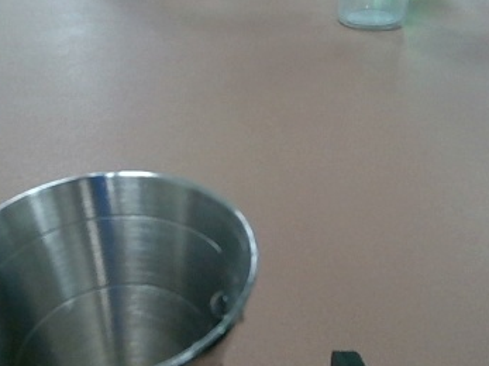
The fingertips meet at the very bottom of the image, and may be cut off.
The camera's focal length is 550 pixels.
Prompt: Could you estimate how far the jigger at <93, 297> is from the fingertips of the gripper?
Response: Approx. 33 millimetres

